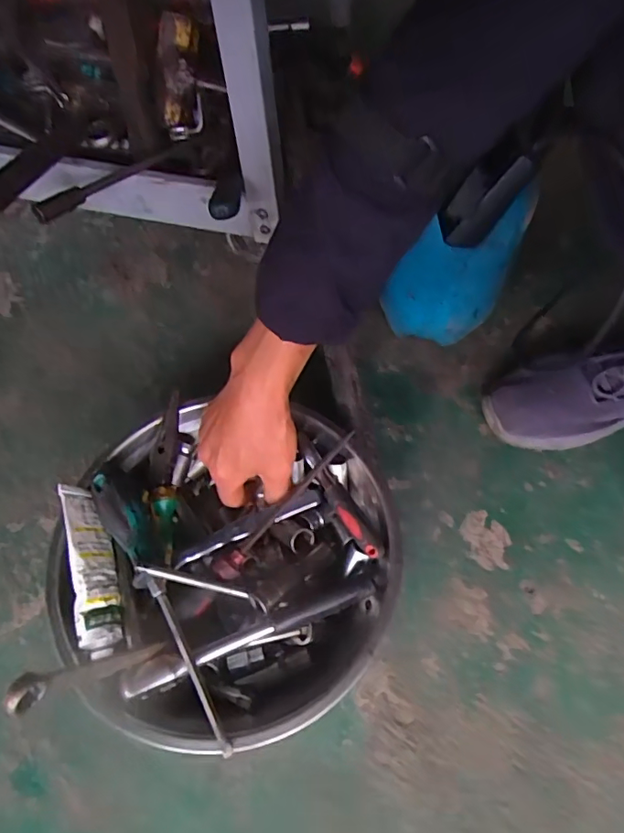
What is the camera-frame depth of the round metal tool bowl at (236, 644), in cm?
44.7
